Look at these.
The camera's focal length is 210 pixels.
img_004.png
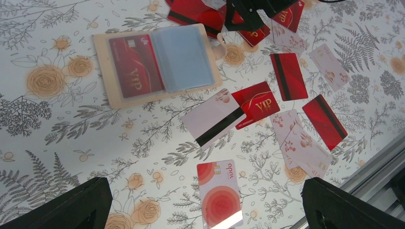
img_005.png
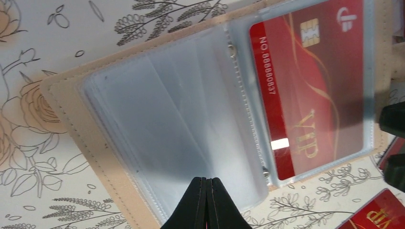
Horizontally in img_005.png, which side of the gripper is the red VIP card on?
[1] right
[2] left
[1]
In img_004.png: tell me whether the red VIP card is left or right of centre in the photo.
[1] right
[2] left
[2]
